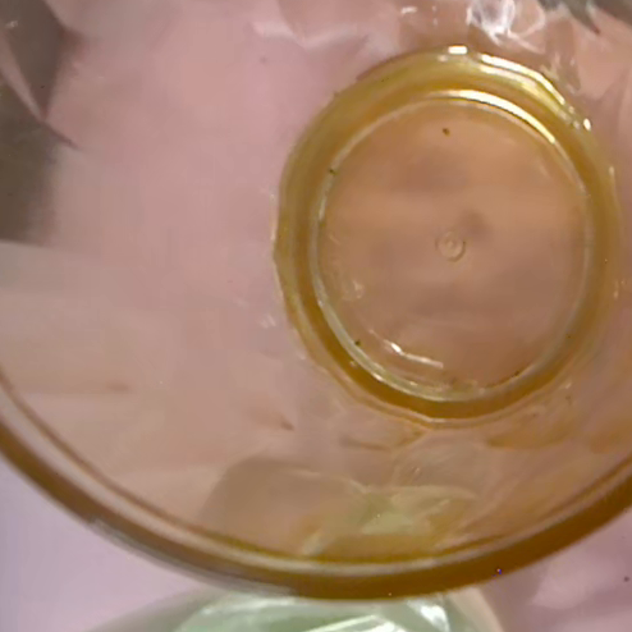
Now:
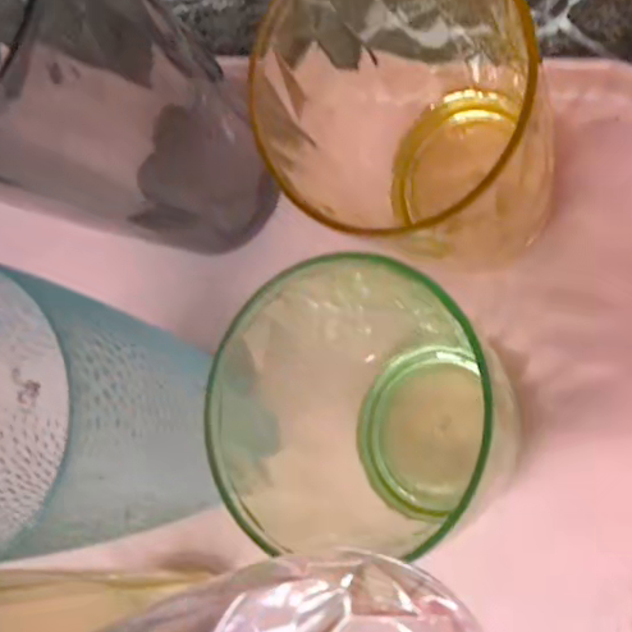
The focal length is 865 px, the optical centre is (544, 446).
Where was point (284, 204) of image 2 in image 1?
[42, 210]
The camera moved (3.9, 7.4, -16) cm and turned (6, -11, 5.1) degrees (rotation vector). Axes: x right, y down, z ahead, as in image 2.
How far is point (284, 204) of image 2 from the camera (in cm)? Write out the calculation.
In image 1: (42, 210)
Lens distortion: small, but non-square pixels can throw off triangulation
Estimated depth ~ 34.3 cm
